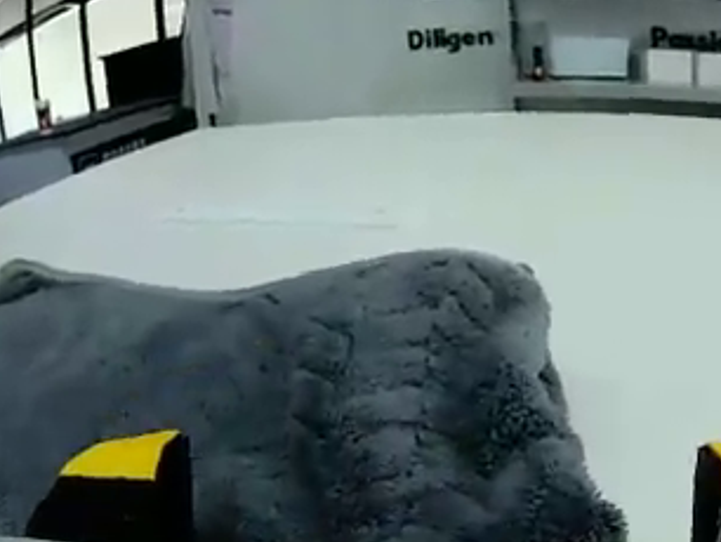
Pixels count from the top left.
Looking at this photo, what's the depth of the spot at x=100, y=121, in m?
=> Maybe 2.225 m.
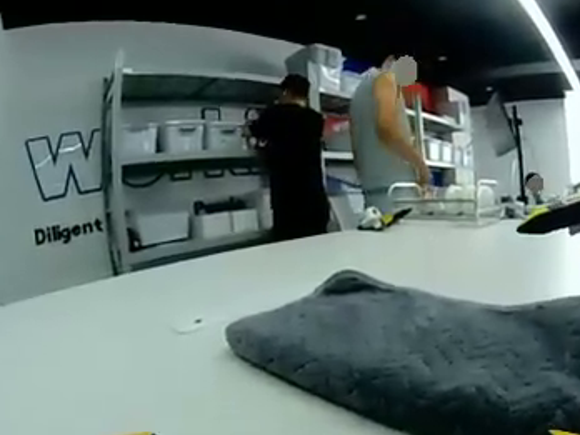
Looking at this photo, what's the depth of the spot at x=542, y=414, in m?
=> Maybe 0.110 m.
